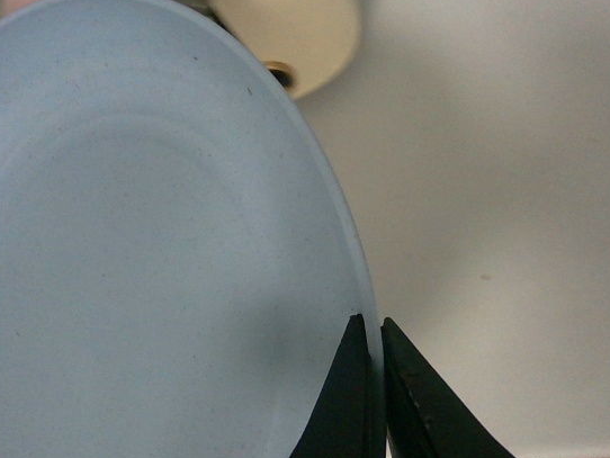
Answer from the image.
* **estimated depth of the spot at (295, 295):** 12.0 centimetres.
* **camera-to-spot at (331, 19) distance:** 25.5 centimetres.
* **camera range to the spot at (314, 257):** 11.8 centimetres.
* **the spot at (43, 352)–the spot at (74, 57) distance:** 10.0 centimetres.
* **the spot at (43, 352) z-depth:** 15.4 centimetres.
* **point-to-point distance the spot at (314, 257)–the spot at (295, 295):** 1.2 centimetres.
